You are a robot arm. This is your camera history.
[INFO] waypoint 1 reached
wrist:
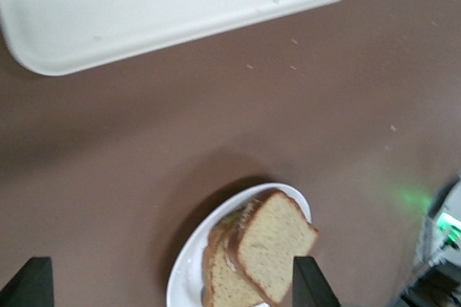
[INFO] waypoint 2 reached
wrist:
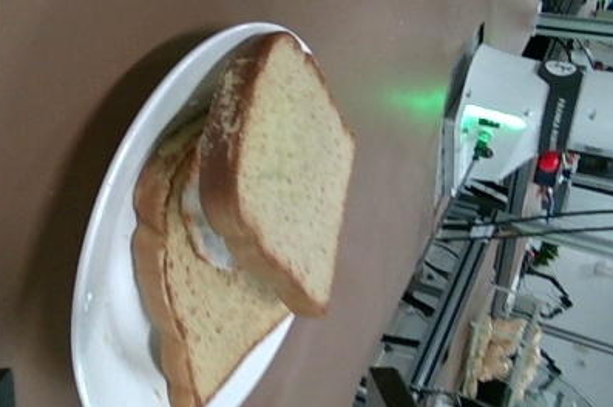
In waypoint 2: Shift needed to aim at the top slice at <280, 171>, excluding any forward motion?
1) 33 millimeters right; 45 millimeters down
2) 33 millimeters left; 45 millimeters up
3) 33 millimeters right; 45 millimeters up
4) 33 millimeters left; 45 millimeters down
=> 3
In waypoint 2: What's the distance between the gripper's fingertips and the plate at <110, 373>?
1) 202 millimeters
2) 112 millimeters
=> 2
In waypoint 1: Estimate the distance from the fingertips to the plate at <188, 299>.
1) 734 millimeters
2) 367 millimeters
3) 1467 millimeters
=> 2
